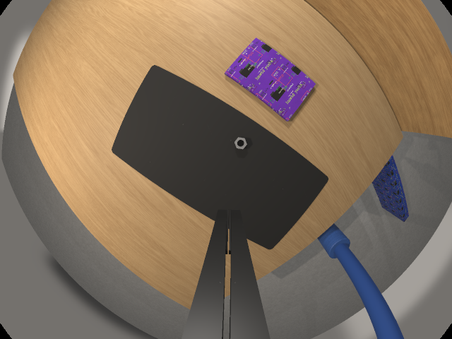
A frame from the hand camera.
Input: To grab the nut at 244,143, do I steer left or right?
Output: right
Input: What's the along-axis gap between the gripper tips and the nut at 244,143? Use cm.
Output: 28.2 centimeters
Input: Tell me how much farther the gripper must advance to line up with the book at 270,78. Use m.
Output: 0.329 meters
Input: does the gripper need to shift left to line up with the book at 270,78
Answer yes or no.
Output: no
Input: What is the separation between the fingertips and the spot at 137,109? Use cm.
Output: 41.1 centimeters
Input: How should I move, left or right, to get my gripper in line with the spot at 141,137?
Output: left
